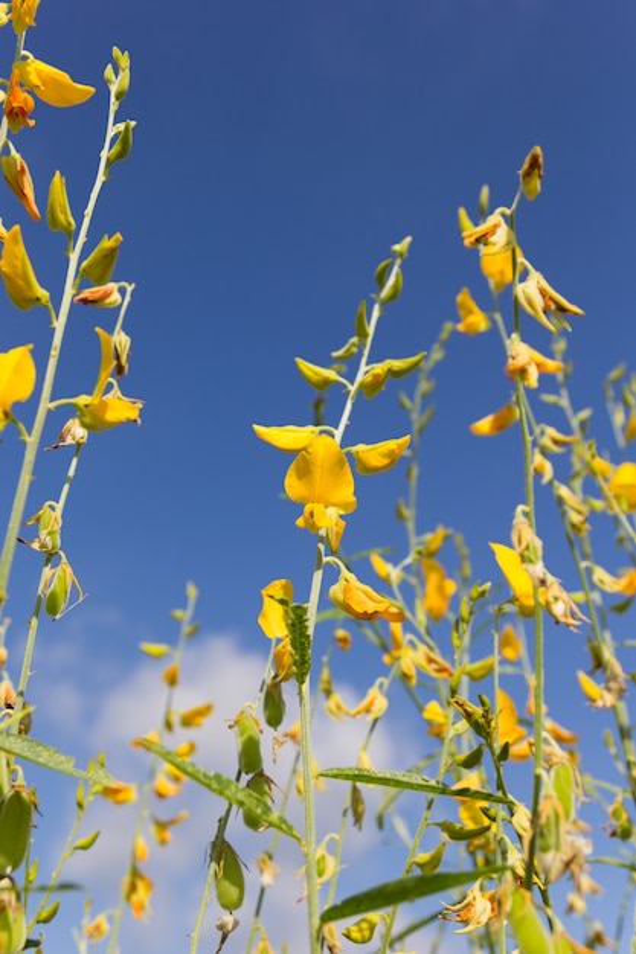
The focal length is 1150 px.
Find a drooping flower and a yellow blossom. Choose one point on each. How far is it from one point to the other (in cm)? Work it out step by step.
Drooping flower: at (322, 488), depth ~ 35.9 cm
Yellow blossom: at (101, 401), depth ~ 36.4 cm
Offset across the image ~ 7.5 cm
Depth offset = 36.4 - 35.9 = 0.5 cm
Distance = sqrt(offset across the image**2 + depth offset**2) = sqrt(7.5**2 + 0.5**2) = 7.5 cm
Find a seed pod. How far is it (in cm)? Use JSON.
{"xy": [231, 880], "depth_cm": 32.2}
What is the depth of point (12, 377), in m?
0.339
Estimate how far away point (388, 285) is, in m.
0.443
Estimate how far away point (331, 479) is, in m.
0.358
